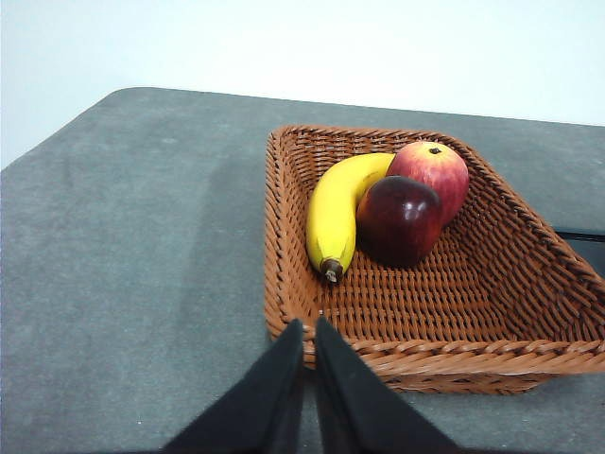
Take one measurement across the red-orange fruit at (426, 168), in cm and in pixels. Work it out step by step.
Actual size: about 6.7 cm
Edges: (403, 147), (463, 201)
Size in the image = sqrt((463 - 403)^2 + (201 - 147)^2) = 81 px
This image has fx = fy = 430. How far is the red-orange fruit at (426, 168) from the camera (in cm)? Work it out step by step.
Distance from the camera = focal length * actual size / size in the image = 430 * 6.7 / 81 = 35.6 cm
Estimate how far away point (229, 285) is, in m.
0.318
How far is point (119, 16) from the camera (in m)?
0.649
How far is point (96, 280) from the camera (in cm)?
31.2
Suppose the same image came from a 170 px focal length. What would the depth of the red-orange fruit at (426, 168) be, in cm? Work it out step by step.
Distance from the camera = focal length * actual size / size in the image = 170 * 6.7 / 81 = 14.1 cm
